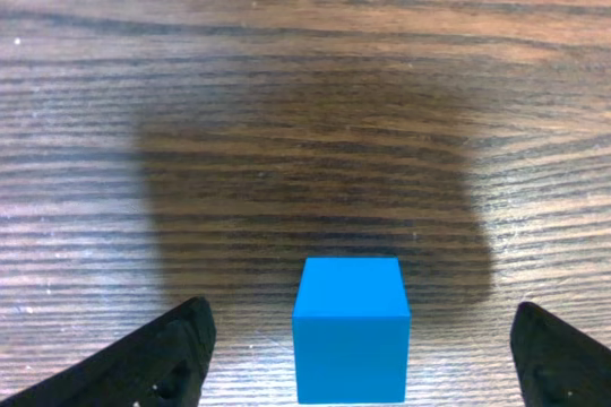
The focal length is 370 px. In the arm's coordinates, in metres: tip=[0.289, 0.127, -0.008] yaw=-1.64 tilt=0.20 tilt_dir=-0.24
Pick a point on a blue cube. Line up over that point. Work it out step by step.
Blue cube: at (352, 331)
Going straight down, the gripper lands at: (361, 321)
Offset right in the picture ≈ -0.003 m
Offset up in the picture ≈ 0.009 m (measured parallel to the ground, though from here the point appears below the landing spot)
Picture right, in the arm's axes = (cos(yaw), sin(yaw)) = (cos(-1.64), sin(-1.64)) = (-0.069, -0.998)
Picture up, in the arm's axes = (-sin(yaw), cos(yaw)) = (0.998, -0.069)
Move = offset right × picture right + offset up × picture up = -0.003 × (-0.069, -0.998) + 0.009 × (0.998, -0.069) = (0.009, 0.002) m
Goal = tip + move = (0.289, 0.127) + (0.009, 0.002) = (0.298, 0.129) m
Distance to move = √(0.009² + 0.002²) = 0.009 m
Lined up before the move (within 0.02 m)? 0.009 < 0.02, so yes
